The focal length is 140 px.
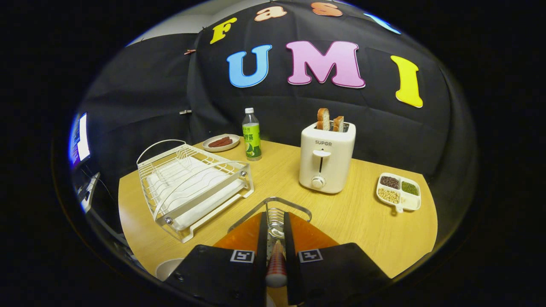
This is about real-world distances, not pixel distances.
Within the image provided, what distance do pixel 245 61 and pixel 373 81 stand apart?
0.65 m

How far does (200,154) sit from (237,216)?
41.1 cm

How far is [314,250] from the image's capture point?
0.07m

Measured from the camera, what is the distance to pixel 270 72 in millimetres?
556

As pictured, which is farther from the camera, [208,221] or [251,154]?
[251,154]

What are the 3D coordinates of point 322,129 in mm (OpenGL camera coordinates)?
(109, 82, -320)

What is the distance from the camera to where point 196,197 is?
0.21 meters

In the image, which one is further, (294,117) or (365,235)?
(294,117)

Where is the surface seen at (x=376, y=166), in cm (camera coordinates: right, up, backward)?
(36.1, -3.2, -41.7)

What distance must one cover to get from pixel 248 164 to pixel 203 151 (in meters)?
0.21

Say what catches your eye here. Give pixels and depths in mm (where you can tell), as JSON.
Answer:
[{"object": "spoon", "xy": [276, 264]}, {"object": "white plate", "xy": [167, 267]}, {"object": "white toaster", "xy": [326, 157], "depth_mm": 279}, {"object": "white dish rack", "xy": [194, 183], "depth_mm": 365}, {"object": "monitor", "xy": [79, 138]}, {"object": "wire basket", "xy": [273, 201]}]

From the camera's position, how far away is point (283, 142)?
2.367ft

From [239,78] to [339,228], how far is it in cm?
86.8

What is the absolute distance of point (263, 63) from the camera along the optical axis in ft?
1.77

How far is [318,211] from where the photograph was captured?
278 millimetres

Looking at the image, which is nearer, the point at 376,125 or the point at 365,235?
the point at 365,235

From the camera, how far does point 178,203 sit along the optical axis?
28.1 cm

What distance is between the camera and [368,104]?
444mm
